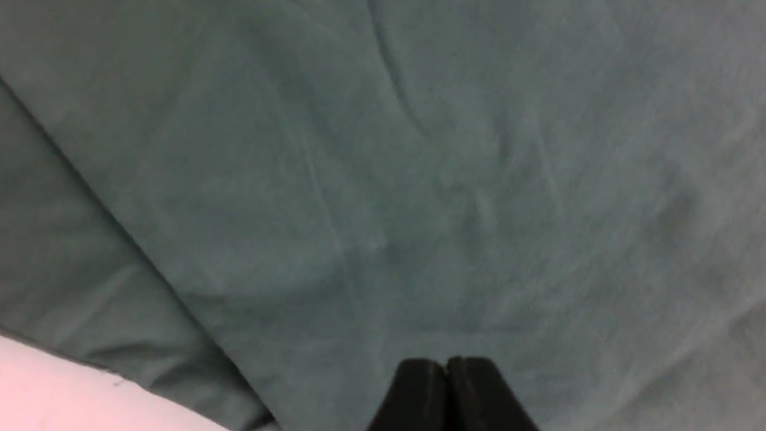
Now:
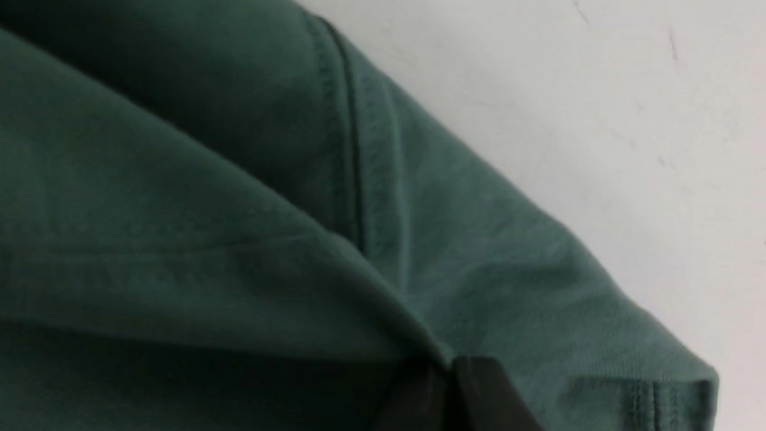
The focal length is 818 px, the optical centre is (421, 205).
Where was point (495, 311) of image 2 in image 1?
out of view
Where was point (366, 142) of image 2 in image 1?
out of view
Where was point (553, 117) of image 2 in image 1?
out of view
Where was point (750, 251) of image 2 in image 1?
out of view
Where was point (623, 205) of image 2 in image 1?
out of view
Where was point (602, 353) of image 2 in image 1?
out of view
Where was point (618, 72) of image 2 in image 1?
out of view
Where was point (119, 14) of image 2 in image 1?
out of view
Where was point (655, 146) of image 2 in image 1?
out of view
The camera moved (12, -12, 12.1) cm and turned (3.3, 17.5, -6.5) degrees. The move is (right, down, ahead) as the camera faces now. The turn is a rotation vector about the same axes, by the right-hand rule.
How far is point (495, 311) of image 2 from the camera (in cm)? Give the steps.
Match in image 1: out of view, so can't triangulate
Depth by eye ~ 16.8 cm
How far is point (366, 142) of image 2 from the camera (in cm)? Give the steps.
Match in image 1: out of view, so can't triangulate
Depth by eye ~ 14.8 cm
